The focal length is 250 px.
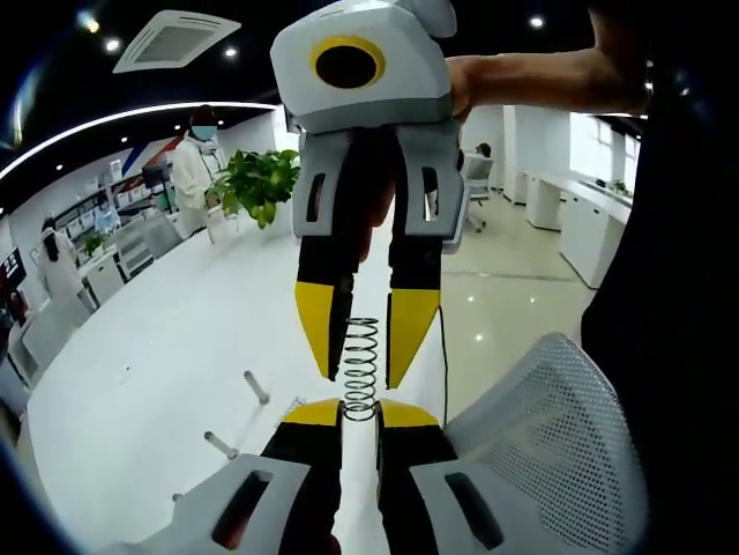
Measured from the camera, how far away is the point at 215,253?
0.78 meters

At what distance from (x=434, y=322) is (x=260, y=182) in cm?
64.1

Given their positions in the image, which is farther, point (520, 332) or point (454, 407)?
point (520, 332)

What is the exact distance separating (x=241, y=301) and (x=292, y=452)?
0.50m

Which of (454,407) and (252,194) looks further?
(454,407)

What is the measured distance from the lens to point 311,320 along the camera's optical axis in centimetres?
11.1

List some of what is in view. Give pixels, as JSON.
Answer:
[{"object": "spring", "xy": [359, 364]}]

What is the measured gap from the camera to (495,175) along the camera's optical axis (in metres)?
4.34

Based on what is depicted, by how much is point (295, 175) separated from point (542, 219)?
3.55m

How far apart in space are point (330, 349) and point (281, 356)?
27.7 cm

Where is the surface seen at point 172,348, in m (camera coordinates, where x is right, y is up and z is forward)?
(-0.385, -0.120, 0.371)

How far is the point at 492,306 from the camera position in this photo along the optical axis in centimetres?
164.6

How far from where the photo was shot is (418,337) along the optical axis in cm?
9.8

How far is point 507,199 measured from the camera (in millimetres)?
4106

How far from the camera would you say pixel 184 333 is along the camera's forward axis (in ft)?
1.34

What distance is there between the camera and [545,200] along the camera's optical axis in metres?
2.61

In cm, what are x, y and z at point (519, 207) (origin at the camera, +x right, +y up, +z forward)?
(296.2, 155.0, 378.3)

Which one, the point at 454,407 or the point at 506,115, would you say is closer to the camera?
the point at 454,407
